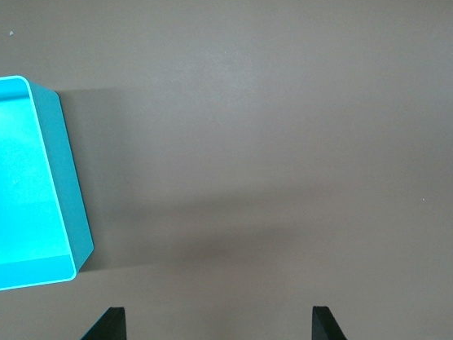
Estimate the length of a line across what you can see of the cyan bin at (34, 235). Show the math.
Real size ~ 33.0 cm
Opposite edges: (35, 84), (35, 284)
Size in the image = 284 - 84 = 200 px
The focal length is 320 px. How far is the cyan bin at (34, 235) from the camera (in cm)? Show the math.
Distance from the camera = focal length * real size / size in the image = 320 * 33.0 / 200 = 52.8 cm
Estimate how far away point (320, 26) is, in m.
0.53
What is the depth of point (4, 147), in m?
0.54
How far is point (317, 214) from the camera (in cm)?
61.2
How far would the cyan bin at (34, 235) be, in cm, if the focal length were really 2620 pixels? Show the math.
Distance from the camera = focal length * real size / size in the image = 2620 * 33.0 / 200 = 432.3 cm
